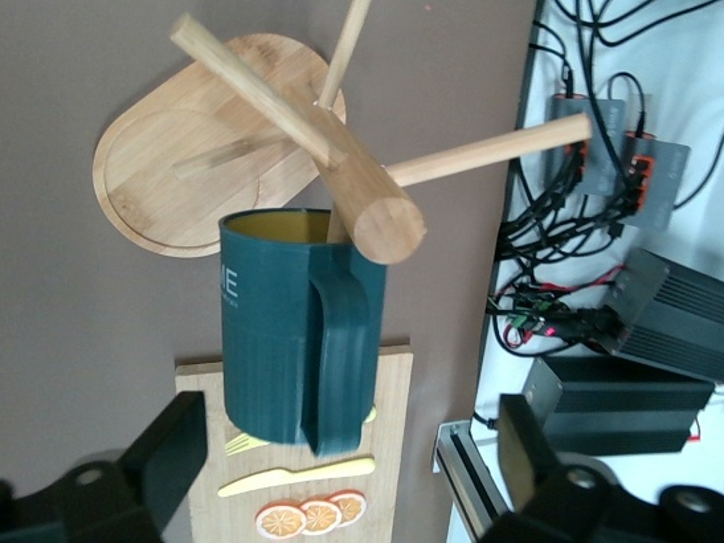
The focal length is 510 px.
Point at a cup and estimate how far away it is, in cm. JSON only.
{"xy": [302, 297], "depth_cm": 20.5}
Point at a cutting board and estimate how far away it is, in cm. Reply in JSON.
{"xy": [219, 519], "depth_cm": 57.1}
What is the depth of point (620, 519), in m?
0.099
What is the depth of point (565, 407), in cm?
59.6
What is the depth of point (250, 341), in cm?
21.5
